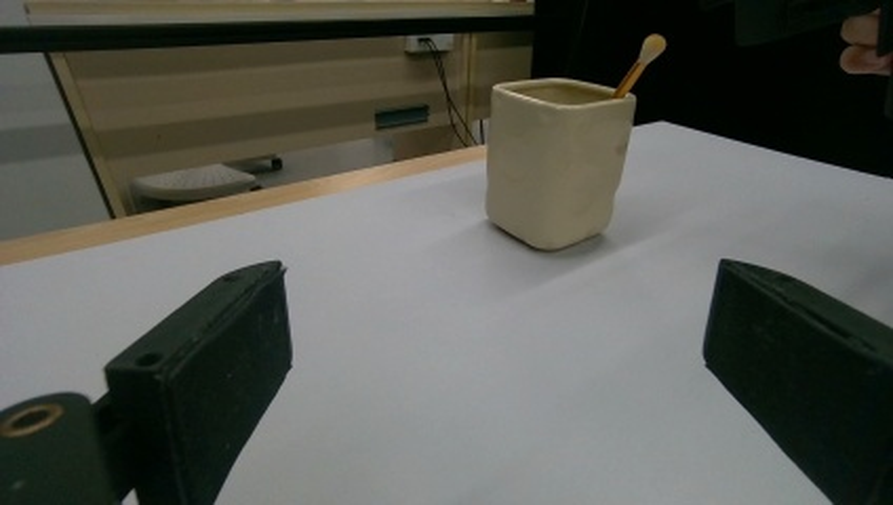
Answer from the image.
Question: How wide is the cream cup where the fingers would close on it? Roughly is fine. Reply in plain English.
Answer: It measures about 10 cm.

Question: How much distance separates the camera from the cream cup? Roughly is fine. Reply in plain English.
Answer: About 30 cm.

